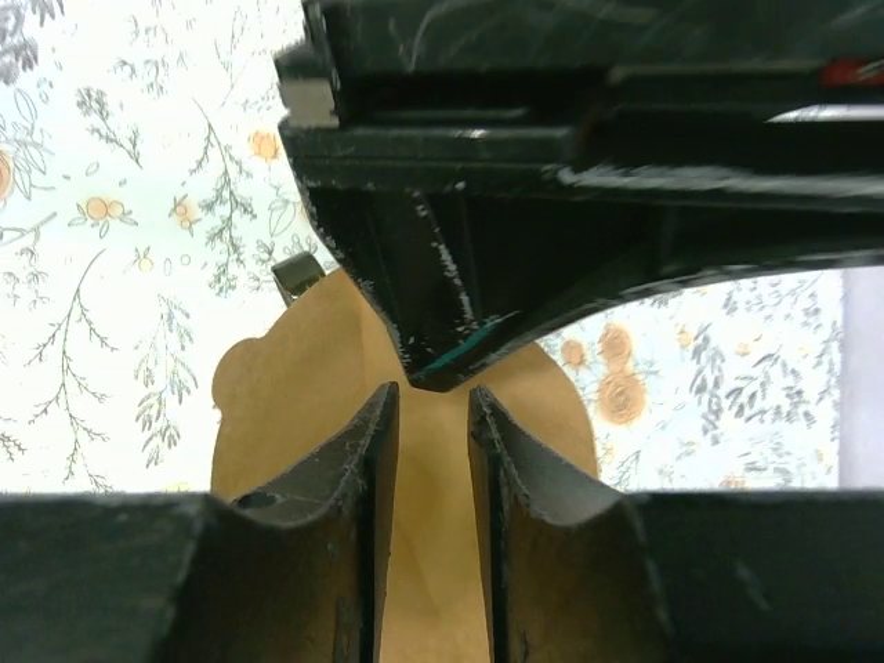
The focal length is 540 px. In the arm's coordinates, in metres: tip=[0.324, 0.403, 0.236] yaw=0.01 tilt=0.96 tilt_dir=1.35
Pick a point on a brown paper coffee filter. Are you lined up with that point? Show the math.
Brown paper coffee filter: pixel (346, 359)
Where the gripper would land, going straight down: (432, 397)
Gap right in the picture ≈ -0.023 m
Gap up in the picture ≈ 0.010 m
Picture right, in the arm's axes = (cos(yaw), sin(yaw)) = (cos(0.01), sin(0.01)) = (1.000, 0.010)
Picture up, in the arm's axes = (-sin(yaw), cos(yaw)) = (-0.010, 1.000)
Move = gap right × picture right + gap up × picture up = -0.023 × (1.000, 0.010) + 0.010 × (-0.010, 1.000) = (-0.023, 0.010) m
Goal = tip + move = (0.324, 0.403) + (-0.023, 0.010) = (0.301, 0.413) m
Distance to move = √((-0.023)² + 0.010²) = 0.025 m
Lined up (within 0.02 m)? 0.025 ≥ 0.02, so no
